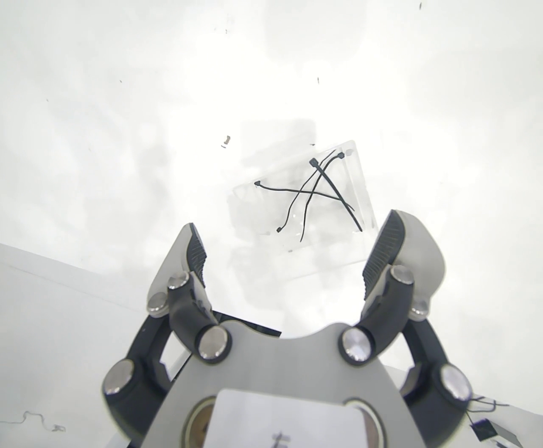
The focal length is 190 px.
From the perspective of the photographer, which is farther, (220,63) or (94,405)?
(94,405)

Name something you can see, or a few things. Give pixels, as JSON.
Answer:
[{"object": "clear tray", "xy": [359, 177]}]

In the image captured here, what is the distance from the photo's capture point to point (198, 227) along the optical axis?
206 mm

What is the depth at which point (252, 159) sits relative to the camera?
6.86 inches

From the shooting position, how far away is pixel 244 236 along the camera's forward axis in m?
0.206

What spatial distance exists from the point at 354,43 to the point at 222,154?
0.440ft

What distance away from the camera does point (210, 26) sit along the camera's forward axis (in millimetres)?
142

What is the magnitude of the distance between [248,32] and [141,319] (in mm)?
1644

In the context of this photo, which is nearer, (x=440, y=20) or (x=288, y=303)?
(x=440, y=20)

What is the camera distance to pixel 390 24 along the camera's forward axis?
0.131m

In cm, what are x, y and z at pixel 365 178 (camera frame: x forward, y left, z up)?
(17.0, -7.0, 2.8)

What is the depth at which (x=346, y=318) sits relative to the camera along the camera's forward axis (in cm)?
23.4

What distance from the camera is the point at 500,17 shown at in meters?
0.123

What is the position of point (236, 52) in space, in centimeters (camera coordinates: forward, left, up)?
(14.6, 4.0, 12.1)

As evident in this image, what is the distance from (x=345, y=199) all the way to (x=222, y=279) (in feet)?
0.570

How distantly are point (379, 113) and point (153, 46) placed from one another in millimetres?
187

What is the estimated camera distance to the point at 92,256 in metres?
0.235

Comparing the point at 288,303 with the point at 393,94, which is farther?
the point at 288,303
